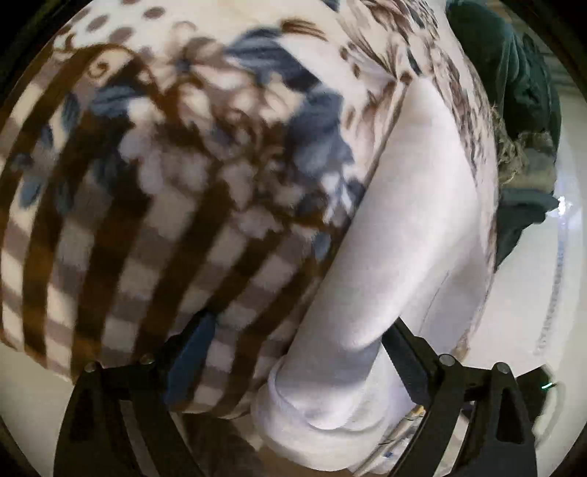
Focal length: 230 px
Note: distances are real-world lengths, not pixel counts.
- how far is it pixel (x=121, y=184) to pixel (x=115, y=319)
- 58 mm
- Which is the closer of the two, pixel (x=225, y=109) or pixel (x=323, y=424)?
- pixel (x=225, y=109)
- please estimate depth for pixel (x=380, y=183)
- 121 mm
